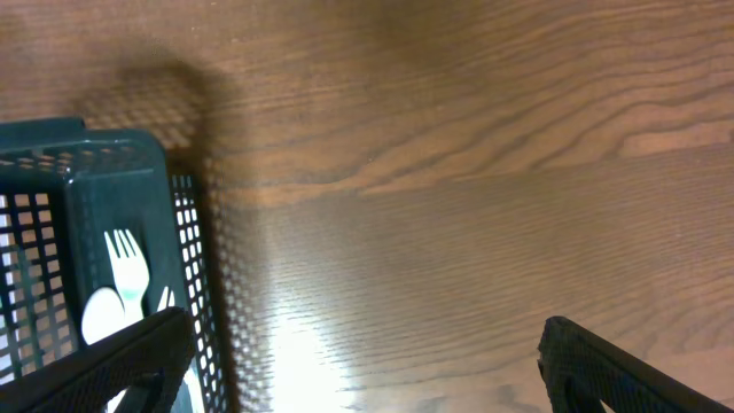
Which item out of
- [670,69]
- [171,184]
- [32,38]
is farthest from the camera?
[670,69]

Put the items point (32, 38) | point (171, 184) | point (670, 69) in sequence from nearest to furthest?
point (171, 184), point (32, 38), point (670, 69)

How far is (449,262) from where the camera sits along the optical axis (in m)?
0.309

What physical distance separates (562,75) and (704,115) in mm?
130

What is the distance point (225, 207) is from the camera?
0.297 m

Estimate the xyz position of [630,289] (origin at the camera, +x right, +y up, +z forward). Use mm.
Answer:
(231, -73, 319)

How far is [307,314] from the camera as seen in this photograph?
305 millimetres

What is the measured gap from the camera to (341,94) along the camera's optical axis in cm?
29.7

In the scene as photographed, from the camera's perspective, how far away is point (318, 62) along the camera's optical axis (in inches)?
11.61

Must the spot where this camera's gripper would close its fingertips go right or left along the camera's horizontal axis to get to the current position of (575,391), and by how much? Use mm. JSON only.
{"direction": "right", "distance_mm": 47}

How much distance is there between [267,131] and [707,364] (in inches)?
16.93

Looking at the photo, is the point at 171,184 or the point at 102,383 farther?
the point at 171,184

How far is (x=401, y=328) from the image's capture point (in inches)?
12.21

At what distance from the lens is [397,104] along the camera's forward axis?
300mm

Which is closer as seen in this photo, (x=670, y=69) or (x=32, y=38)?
(x=32, y=38)

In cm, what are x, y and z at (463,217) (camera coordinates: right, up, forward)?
(8.3, -1.0, 30.8)

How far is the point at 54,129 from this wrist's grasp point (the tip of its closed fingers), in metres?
0.213

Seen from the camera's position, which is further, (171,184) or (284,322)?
(284,322)

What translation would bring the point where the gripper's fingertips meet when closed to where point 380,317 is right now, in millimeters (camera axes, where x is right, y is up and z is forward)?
(14, -58, 214)

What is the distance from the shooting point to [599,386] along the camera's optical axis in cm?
7.2

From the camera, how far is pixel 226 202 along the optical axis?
0.974 feet

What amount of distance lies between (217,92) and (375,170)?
0.457ft

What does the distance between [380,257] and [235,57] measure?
0.196m

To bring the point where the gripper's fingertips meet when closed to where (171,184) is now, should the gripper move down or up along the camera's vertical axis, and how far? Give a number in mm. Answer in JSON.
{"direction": "up", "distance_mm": 47}

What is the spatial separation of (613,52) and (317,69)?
246 millimetres

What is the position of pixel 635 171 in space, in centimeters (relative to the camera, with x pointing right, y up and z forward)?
(23.1, 2.8, 31.3)

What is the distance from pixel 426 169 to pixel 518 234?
3.79 inches
